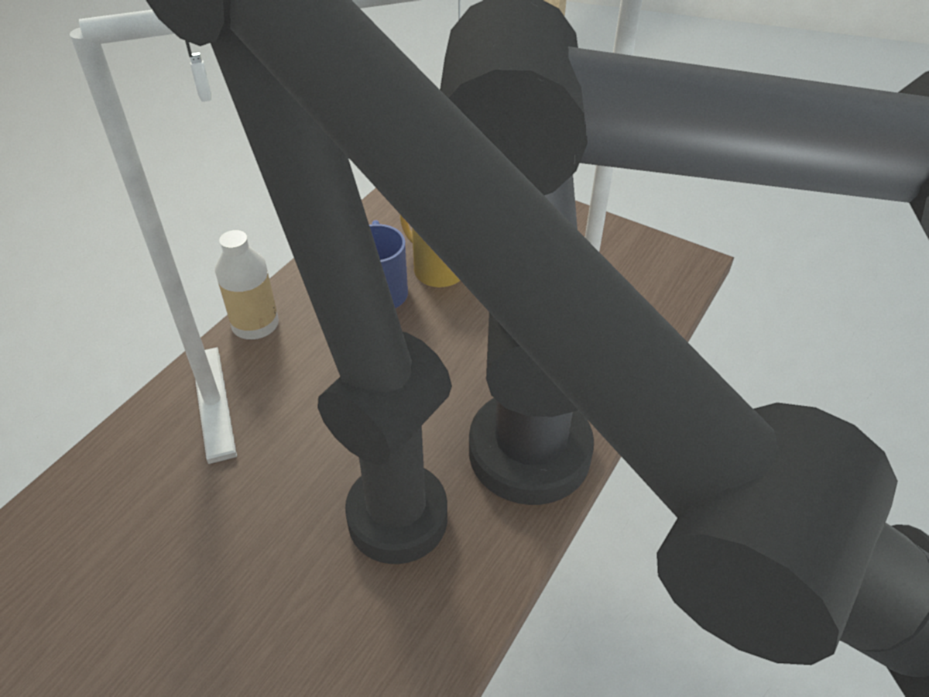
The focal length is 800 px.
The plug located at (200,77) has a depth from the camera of 633 mm.
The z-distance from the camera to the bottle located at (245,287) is 912 mm.
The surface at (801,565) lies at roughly 300 mm from the camera.
